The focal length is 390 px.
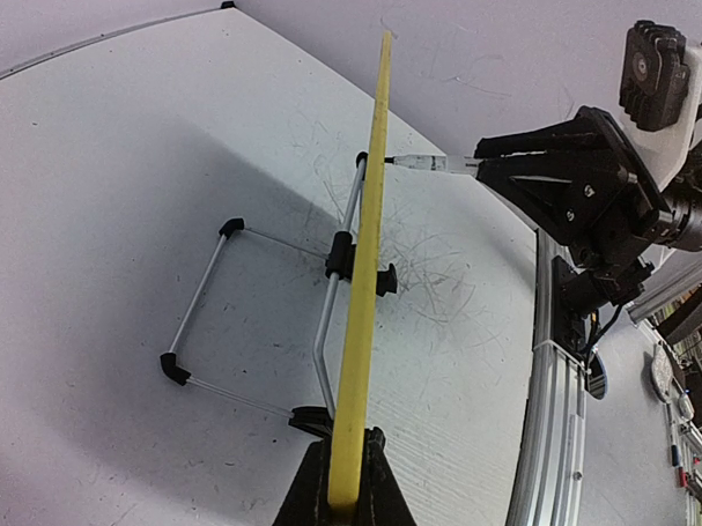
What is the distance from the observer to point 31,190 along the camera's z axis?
0.847 feet

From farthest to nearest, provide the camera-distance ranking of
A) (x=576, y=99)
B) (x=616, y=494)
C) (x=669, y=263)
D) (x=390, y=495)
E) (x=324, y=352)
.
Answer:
(x=669, y=263)
(x=576, y=99)
(x=616, y=494)
(x=324, y=352)
(x=390, y=495)

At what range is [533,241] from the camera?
646mm

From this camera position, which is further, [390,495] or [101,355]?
[101,355]

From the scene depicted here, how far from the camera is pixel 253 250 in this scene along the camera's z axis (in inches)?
13.67

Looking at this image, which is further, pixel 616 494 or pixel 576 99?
pixel 576 99

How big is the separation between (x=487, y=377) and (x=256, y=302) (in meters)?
0.260

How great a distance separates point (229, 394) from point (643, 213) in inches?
11.51

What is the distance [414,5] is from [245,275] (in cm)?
52.0

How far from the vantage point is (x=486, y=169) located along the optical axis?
20.5 cm

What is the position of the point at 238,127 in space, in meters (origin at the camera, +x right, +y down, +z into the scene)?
(-0.131, -0.158, 0.430)

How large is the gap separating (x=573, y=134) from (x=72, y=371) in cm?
35.2

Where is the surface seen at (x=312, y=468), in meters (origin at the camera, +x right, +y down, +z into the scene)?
(-0.008, 0.044, 0.077)

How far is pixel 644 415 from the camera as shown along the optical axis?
1.785 ft

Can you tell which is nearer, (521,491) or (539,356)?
(521,491)

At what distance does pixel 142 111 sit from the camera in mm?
369

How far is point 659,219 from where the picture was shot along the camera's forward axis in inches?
6.50

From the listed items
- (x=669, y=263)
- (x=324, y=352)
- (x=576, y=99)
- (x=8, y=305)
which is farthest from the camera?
(x=669, y=263)

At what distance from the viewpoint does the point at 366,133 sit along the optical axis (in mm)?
558

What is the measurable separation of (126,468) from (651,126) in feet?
1.191

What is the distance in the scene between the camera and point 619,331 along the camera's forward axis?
0.650m

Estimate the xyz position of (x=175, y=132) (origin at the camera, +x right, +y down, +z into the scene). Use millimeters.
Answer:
(-188, -139, 377)

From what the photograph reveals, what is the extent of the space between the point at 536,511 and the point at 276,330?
0.318 metres
